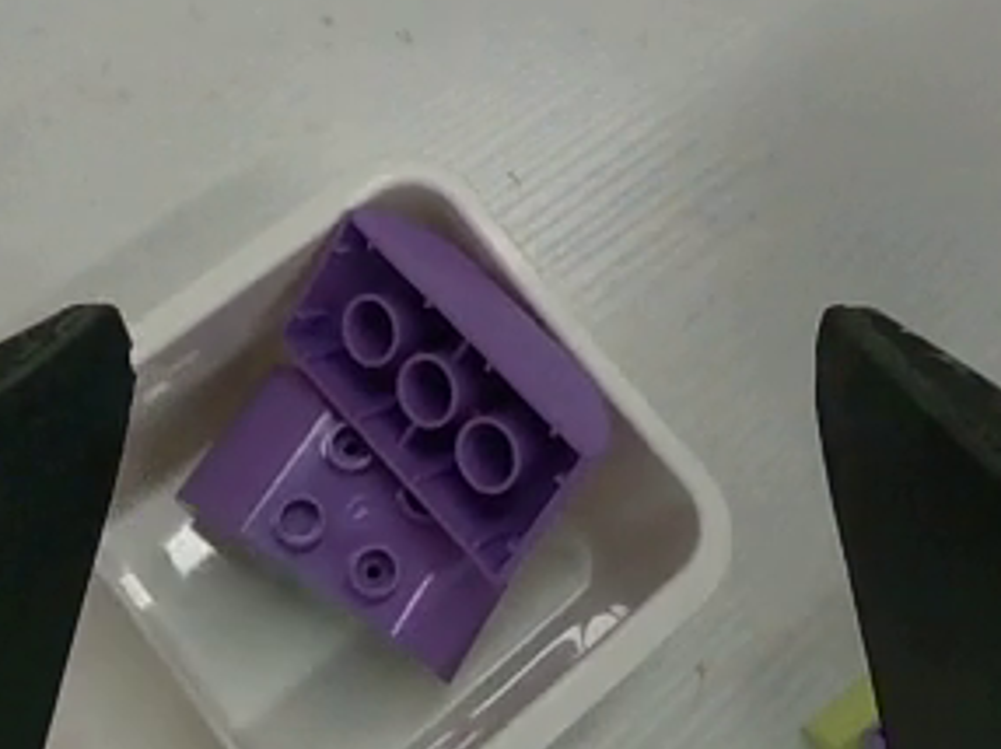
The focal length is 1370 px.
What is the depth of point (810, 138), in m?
0.339
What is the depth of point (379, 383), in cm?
25.1
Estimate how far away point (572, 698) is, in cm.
22.5
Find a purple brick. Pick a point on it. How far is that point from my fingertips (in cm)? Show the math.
Where the fingertips would meet: pixel (490, 337), depth ≈ 14.9 cm
Purple brick: pixel (292, 484), depth ≈ 24.8 cm
Forward = object depth − fingertip depth = 24.8 − 14.9 = 9.9 cm
Right of the fingertips ≈ -4.0 cm
Down from the fingertips ≈ 3.8 cm
Distance = √(forward² + right² + down²) = √(9.9² + (-4.0)² + 3.8²) = 11.3 cm
